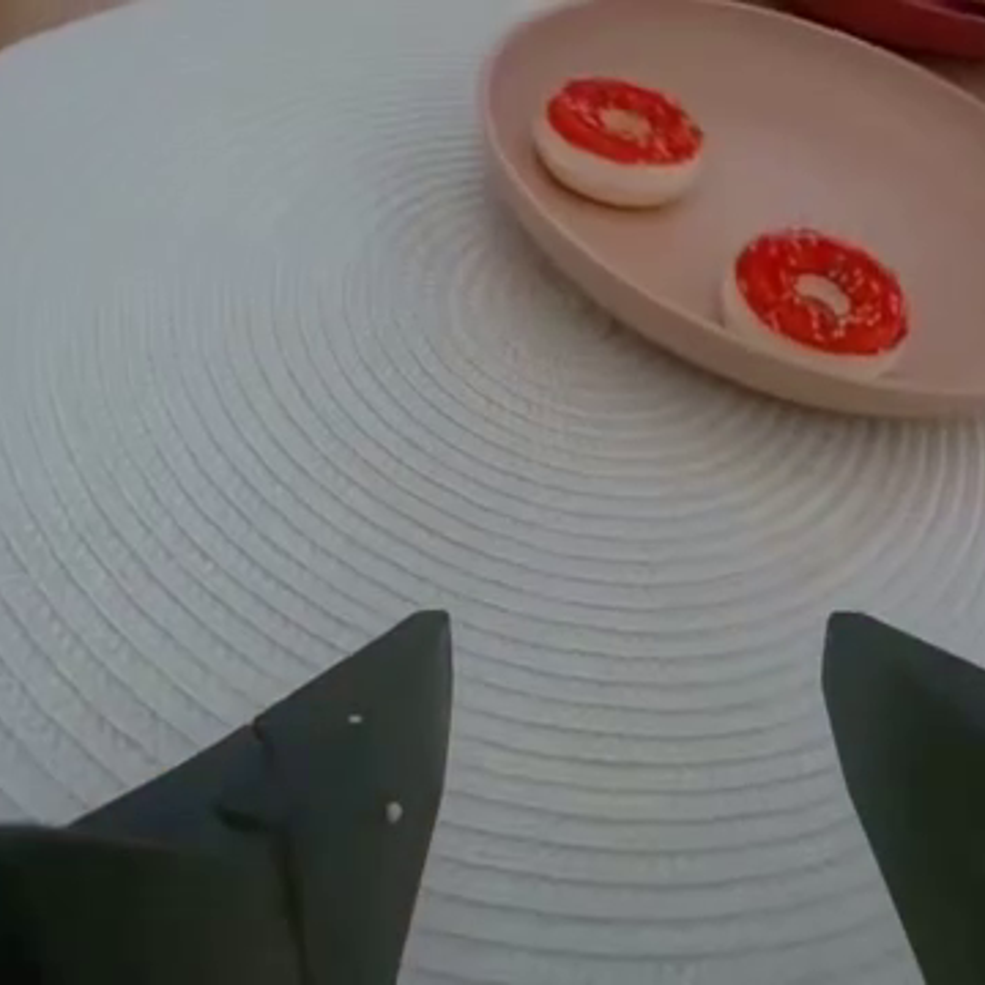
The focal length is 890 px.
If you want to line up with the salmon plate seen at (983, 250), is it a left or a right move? right
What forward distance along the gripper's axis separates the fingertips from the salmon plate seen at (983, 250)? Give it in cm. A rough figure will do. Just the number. 19
